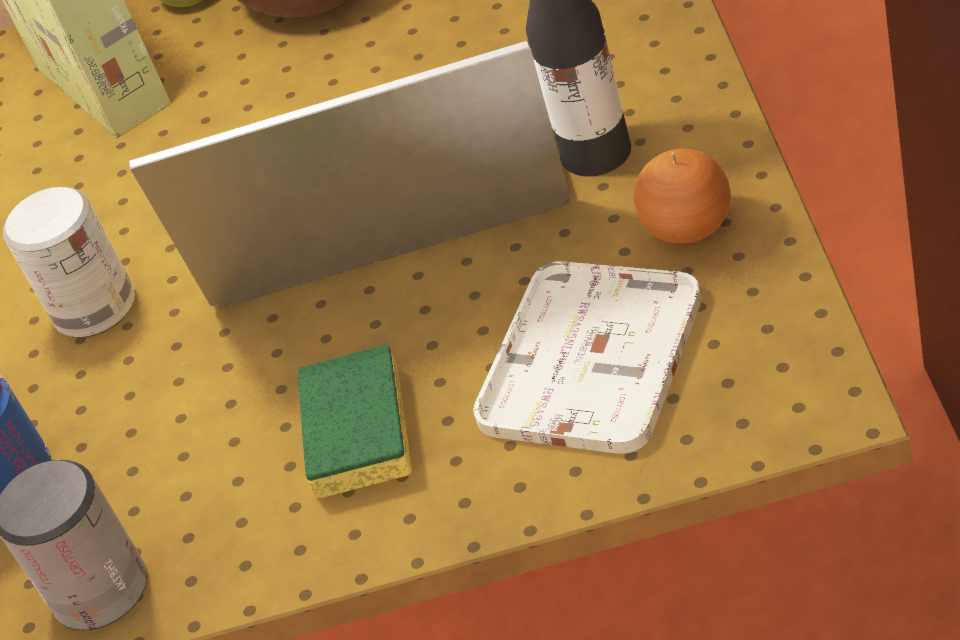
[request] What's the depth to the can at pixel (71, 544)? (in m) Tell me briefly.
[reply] Depth: 1.28 m.
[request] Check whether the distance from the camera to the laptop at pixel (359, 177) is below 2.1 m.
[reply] yes
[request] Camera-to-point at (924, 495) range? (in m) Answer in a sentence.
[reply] Its depth is about 2.39 m.
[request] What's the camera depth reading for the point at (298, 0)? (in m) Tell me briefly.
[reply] 1.75 m, roughly.
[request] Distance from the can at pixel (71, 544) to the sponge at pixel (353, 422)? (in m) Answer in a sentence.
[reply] I get 0.23 m.
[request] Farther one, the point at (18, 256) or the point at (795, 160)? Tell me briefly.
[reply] The point at (795, 160).
